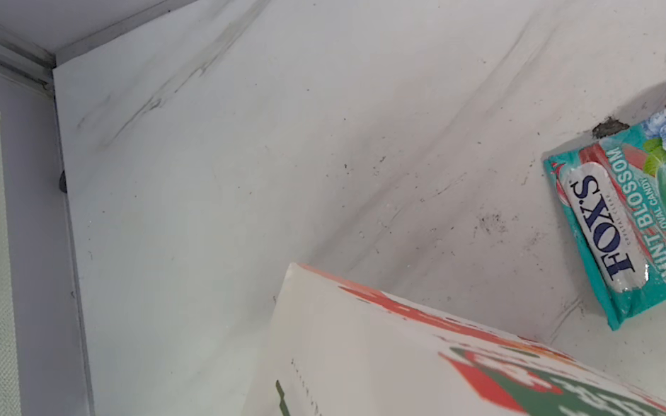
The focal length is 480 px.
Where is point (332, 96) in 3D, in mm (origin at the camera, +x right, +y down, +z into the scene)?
(3, -97, 464)

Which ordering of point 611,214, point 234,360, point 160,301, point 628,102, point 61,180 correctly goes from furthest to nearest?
point 61,180
point 160,301
point 234,360
point 628,102
point 611,214

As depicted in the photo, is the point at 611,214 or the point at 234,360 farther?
the point at 234,360

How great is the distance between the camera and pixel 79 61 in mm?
595

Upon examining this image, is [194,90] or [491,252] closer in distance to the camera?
[491,252]

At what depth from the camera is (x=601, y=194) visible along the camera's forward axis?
328mm

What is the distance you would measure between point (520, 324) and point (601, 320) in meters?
0.063

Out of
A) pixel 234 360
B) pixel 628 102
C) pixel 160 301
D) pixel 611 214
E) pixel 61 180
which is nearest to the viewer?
pixel 611 214

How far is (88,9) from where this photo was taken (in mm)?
586

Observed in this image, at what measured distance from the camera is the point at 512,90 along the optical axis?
397 mm

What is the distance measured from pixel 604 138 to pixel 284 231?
0.939ft

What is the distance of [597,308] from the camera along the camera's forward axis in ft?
1.114

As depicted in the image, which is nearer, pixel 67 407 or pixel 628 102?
pixel 628 102

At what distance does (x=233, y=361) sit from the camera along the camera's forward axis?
0.454 metres

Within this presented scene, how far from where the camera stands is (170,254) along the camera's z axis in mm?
501

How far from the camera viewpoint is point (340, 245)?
434 millimetres

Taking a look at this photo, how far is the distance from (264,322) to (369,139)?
181mm

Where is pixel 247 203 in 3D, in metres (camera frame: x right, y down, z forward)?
(-0.076, -0.003, 0.478)

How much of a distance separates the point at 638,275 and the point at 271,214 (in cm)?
31.7

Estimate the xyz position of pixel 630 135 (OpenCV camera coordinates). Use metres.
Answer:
(0.223, -0.051, 0.325)

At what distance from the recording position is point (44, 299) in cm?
51.9

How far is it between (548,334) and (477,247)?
0.283ft

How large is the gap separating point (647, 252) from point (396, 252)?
198 mm
